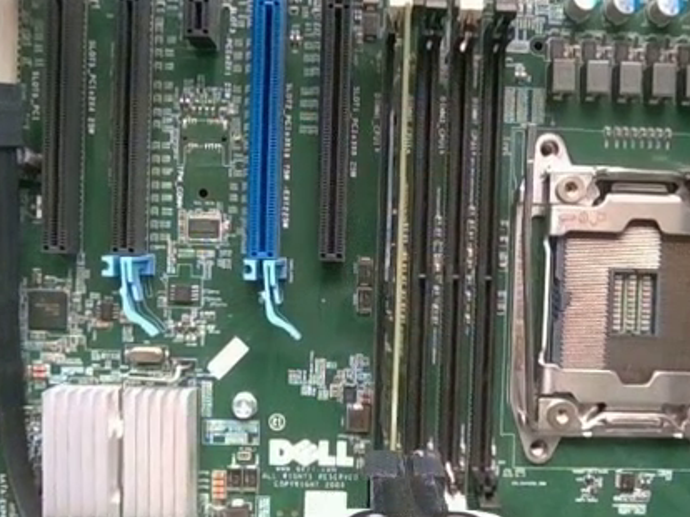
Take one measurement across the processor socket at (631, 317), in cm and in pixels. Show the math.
Real size ~ 8.4 cm
Edges: (630, 437), (633, 170)
Size in the image = sqrt((633 - 630)**2 + (437 - 170)**2) = 267 px
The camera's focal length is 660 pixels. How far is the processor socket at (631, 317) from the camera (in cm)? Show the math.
Distance = focal length * real size / size in the image = 660 * 8.4 / 267 = 20.8 cm
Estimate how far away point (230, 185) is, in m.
0.205
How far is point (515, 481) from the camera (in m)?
0.211
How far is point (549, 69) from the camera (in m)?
0.205
